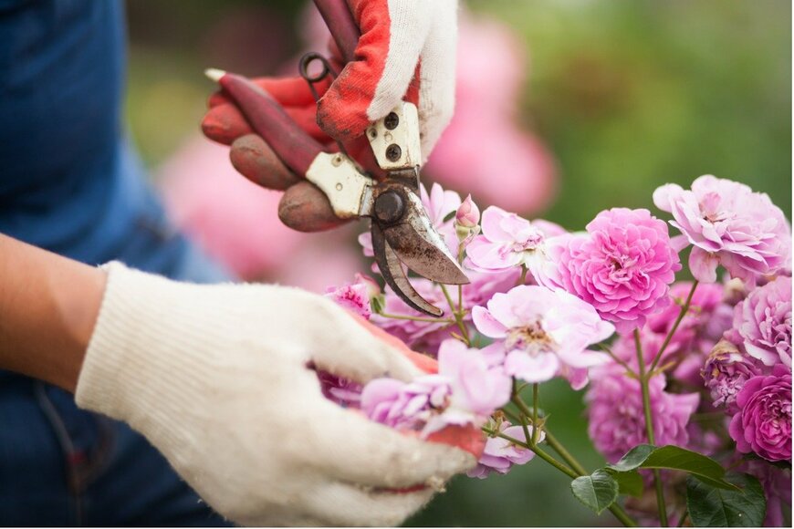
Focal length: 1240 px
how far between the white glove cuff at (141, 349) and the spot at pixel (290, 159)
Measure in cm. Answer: 17.8
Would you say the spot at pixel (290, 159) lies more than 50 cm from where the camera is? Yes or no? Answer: Yes
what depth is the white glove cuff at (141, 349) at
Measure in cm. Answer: 69.4
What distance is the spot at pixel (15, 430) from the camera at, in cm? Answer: 94.9
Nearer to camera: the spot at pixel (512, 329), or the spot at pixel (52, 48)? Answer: spot at pixel (512, 329)
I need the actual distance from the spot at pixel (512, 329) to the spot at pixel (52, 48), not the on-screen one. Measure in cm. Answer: 49.6
